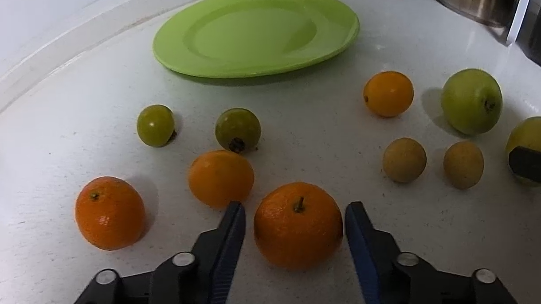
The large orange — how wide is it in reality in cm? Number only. 3.9
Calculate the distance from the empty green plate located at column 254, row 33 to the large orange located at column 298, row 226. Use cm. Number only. 23.0
